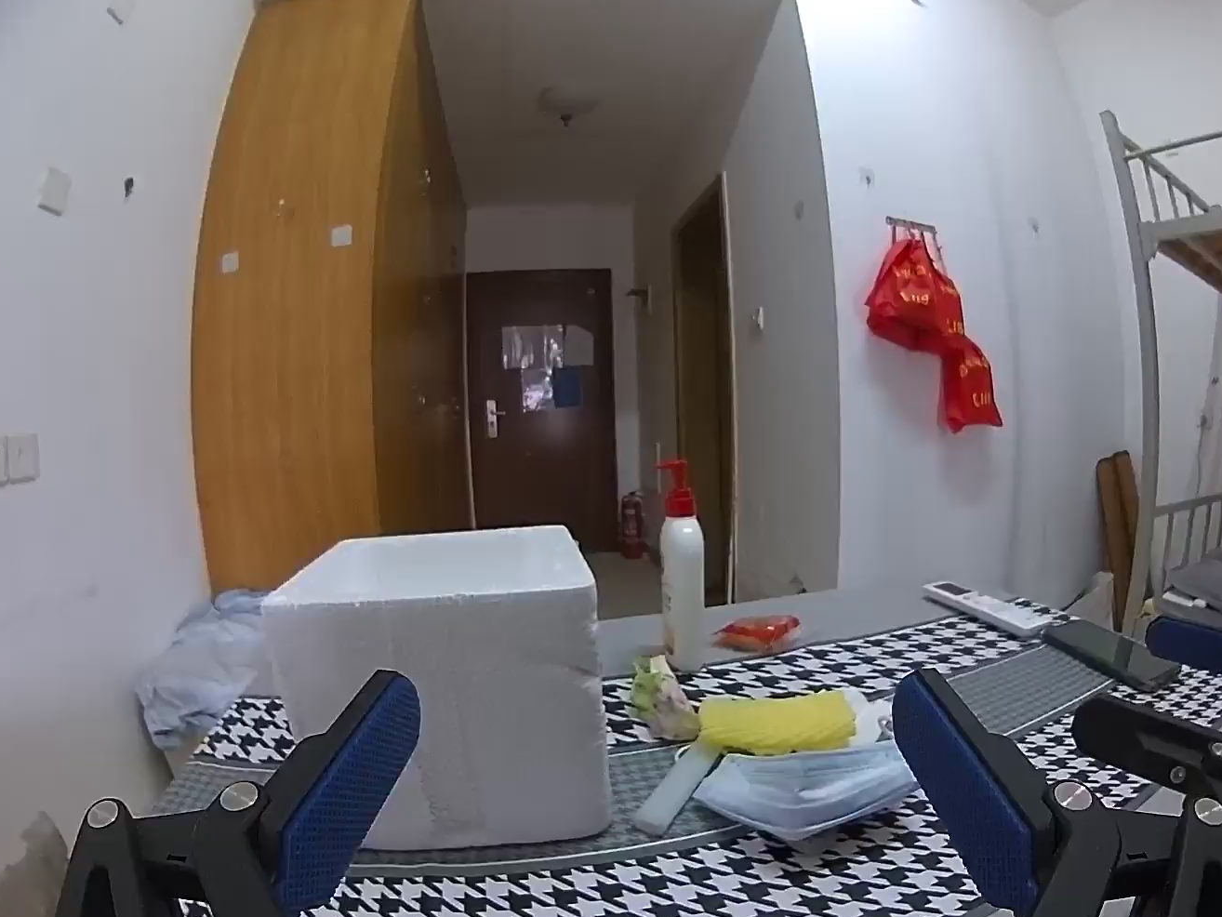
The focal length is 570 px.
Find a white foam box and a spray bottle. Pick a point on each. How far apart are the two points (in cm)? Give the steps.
White foam box: at (482, 616), depth ≈ 26.4 cm
Spray bottle: at (684, 570), depth ≈ 51.8 cm
Offset in the image plane ≈ 11.0 cm
Depth offset = 51.8 − 26.4 = 25.4 cm
Total distance = √(offset in the image plane² + depth offset²) = √(11.0² + 25.4²) = 27.7 cm
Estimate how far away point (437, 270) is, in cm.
247.1
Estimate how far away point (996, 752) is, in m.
0.075
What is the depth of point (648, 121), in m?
2.520
